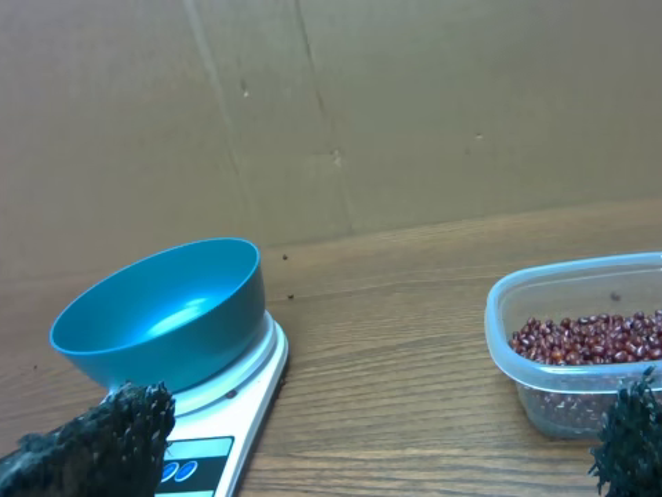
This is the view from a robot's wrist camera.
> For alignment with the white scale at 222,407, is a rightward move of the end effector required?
no
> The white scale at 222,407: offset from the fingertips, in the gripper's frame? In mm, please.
You'd move 131 mm to the left, 183 mm down and 187 mm forward.
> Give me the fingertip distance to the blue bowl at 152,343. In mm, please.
Around 264 mm to the blue bowl at 152,343.
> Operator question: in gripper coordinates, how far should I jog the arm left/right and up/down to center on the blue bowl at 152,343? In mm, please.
In the end effector's frame, pointing the fingers straight at the blue bowl at 152,343 calls for a shift of 163 mm to the left and 113 mm down.
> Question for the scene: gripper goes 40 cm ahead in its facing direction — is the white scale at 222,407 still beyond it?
no
